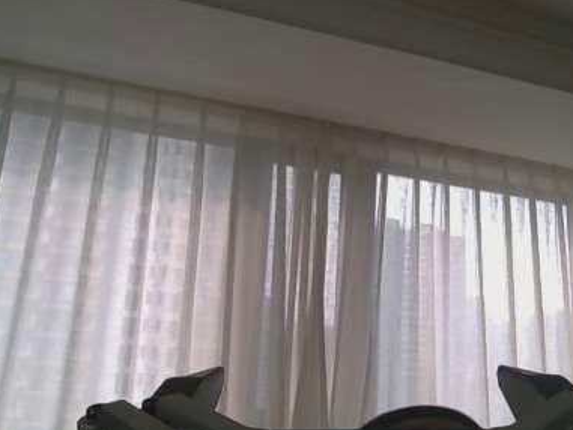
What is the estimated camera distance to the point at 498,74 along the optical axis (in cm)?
206.0

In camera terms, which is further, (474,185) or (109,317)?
(474,185)

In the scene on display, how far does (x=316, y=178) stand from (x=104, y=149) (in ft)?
3.033

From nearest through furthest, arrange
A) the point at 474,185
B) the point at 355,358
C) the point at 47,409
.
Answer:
the point at 47,409 → the point at 355,358 → the point at 474,185

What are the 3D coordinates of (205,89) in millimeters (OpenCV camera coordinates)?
(-323, -507, 2454)

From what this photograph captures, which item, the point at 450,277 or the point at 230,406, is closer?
the point at 230,406

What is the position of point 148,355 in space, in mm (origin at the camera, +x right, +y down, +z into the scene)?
(-543, 557, 2367)

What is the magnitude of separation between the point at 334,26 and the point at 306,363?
137.8 cm

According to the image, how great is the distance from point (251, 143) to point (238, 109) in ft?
0.564

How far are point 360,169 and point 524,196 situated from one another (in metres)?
0.945

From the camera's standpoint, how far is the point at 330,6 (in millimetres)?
1923

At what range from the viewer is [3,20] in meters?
2.044

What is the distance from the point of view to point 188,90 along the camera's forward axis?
2473mm

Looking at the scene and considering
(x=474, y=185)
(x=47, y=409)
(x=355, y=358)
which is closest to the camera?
(x=47, y=409)

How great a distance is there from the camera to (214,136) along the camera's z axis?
2.671 m

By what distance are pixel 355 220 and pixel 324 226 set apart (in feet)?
0.572

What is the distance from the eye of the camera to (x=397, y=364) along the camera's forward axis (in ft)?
8.712

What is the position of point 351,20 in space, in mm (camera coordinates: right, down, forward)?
(213, -631, 1938)

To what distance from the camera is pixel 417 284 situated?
2.783m

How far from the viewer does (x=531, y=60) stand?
2.101 metres

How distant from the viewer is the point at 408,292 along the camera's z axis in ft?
9.063

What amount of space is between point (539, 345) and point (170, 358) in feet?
5.903
